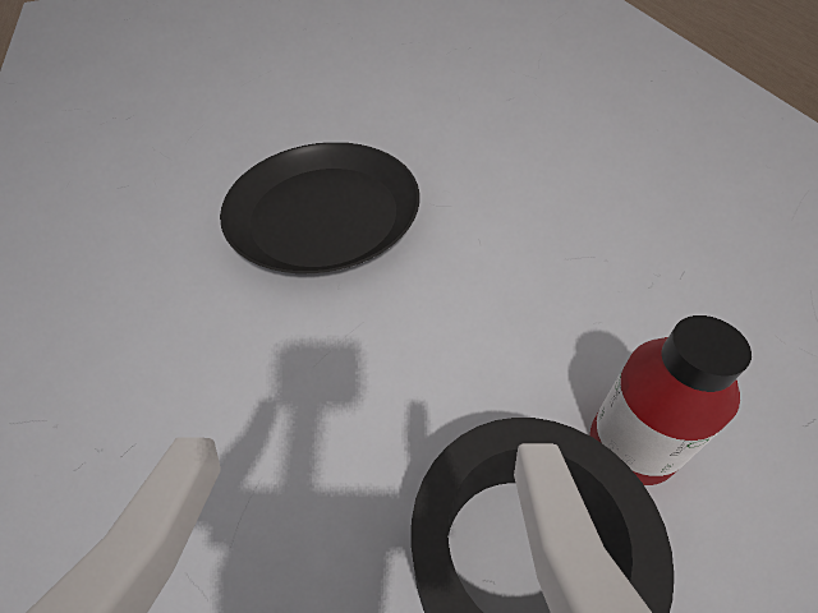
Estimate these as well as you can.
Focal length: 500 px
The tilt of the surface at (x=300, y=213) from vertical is 90°.
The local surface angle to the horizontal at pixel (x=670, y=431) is 88°.
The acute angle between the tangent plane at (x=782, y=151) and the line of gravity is 90°.
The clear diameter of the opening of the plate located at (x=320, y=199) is 0.153 m.
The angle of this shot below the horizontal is 52°.
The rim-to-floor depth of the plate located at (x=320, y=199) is 0.014 m.
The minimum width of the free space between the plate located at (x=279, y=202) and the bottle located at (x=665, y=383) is 0.177 m.
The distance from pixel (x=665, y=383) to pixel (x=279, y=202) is 0.323 m.
